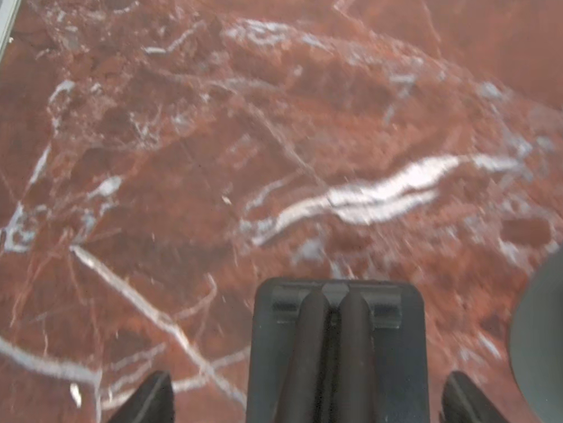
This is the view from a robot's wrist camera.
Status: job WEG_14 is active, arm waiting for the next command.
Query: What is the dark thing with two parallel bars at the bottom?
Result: Probably part of the gripper
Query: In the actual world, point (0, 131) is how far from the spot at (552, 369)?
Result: Point (0, 131) and the spot at (552, 369) are 28.8 cm apart.
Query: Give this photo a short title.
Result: Gripper Over Red Marble
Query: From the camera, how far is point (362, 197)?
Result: The depth at point (362, 197) is 17.1 cm.
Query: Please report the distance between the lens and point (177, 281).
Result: From the viewpoint of this photo, point (177, 281) is 18.5 cm away.
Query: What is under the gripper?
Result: A reddish-brown marble surface with white veins is under the gripper.
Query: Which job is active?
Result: WEG_14
